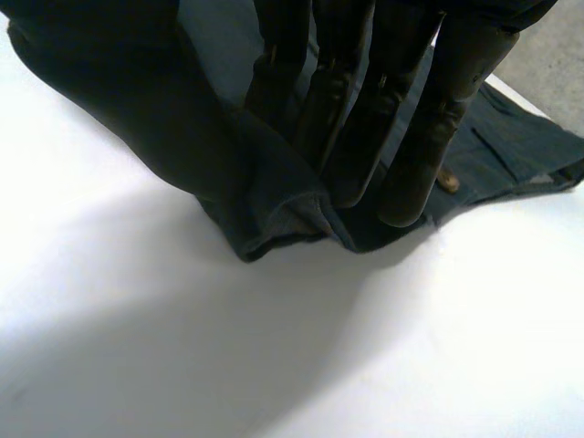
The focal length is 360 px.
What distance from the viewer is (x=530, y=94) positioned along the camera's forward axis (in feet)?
1.987

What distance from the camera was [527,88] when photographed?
1.989ft

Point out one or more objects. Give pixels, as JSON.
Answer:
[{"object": "bunched cloth", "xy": [265, 192]}]

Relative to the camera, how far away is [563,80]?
0.569 metres

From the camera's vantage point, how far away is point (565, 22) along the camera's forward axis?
0.557 m

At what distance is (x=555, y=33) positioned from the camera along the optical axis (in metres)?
0.568

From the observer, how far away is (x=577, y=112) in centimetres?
56.3

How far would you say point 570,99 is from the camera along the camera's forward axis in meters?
0.566

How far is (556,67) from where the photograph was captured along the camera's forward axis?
57.4cm
